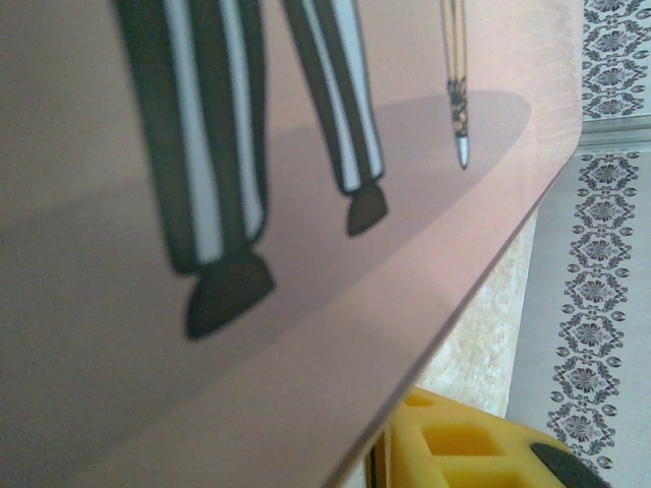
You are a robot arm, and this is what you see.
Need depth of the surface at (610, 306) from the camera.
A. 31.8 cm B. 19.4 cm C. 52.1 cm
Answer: C.
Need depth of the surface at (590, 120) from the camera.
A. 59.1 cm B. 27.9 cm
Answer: A.
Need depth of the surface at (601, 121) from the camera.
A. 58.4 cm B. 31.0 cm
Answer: A.
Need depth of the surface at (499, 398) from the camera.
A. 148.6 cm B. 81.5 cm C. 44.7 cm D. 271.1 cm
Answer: C.
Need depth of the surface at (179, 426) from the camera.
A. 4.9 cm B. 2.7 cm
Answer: A.
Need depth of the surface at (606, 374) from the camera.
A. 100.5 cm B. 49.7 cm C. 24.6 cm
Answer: B.
